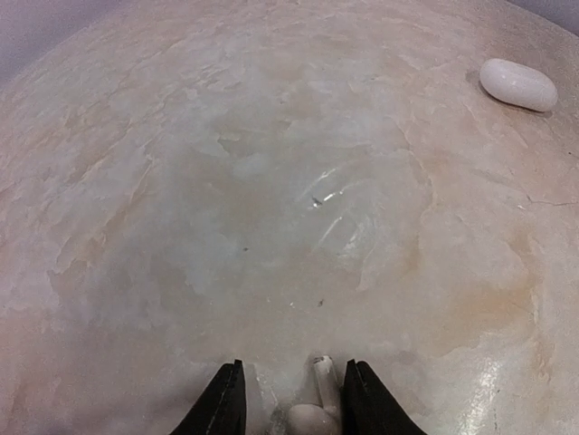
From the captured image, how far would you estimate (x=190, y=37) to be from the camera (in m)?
0.246

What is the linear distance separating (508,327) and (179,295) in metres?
0.131

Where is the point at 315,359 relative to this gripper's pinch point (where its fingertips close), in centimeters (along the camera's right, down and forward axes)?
(0.7, -0.3, 0.7)

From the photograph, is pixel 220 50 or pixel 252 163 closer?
pixel 252 163

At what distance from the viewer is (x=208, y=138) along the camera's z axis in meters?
0.165

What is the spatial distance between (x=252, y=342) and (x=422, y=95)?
174 millimetres

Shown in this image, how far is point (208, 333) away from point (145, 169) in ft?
0.308

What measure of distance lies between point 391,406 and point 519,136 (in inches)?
7.25

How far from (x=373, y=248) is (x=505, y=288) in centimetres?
6.1

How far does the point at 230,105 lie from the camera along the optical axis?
0.592ft

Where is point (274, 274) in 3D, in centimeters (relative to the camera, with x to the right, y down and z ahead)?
(-0.6, 2.1, 12.0)

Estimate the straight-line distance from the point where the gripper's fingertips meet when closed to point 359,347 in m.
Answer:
0.025

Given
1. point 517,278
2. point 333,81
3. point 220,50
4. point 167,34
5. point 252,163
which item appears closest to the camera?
point 517,278

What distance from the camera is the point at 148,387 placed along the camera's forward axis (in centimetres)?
9.6

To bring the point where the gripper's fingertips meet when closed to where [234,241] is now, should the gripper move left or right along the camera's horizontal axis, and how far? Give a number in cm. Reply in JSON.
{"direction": "left", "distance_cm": 2.4}

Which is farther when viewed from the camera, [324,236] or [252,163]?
[252,163]

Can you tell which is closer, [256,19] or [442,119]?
[442,119]

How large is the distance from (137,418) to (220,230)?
3.24 inches

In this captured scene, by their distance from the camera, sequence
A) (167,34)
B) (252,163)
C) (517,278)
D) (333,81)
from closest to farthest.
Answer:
(517,278) < (252,163) < (333,81) < (167,34)

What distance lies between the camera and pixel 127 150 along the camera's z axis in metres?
0.163

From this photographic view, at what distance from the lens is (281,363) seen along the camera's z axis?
3.99 inches

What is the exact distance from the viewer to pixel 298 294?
0.378 feet

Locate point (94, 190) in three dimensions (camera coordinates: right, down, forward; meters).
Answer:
(-0.104, -0.015, 0.148)

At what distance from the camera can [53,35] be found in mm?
309

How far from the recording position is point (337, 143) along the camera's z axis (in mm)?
158

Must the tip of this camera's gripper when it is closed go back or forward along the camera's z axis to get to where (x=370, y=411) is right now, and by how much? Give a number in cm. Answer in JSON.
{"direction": "back", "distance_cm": 3.0}

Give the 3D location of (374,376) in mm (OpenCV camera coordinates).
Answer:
(23, 44, 80)
